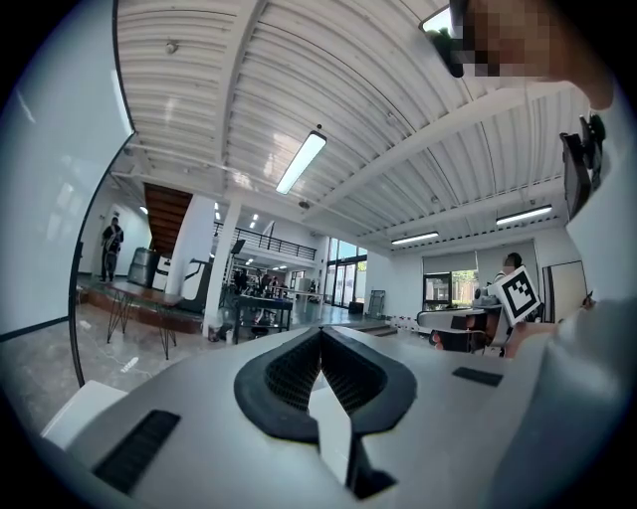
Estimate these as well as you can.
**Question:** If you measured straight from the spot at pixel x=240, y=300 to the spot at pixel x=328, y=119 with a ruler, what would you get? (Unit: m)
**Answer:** 2.920

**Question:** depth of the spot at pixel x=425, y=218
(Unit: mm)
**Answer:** 2913

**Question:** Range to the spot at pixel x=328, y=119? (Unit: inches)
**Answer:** 52.0

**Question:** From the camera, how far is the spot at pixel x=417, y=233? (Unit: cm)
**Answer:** 380.9

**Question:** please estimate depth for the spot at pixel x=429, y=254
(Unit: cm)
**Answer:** 441.6

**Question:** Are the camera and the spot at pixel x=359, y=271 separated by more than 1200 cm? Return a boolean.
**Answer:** False

